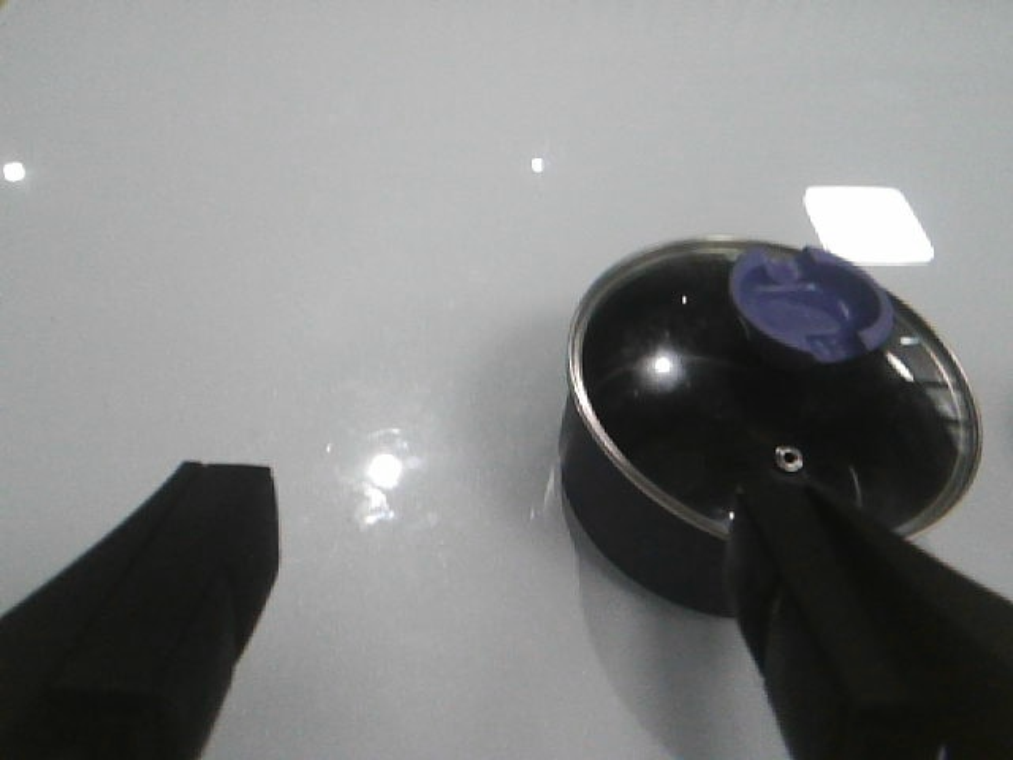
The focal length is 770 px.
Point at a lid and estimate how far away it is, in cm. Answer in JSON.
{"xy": [667, 431], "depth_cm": 39.2}
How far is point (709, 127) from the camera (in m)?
0.595
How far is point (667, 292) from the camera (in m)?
0.380
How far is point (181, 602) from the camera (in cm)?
8.0
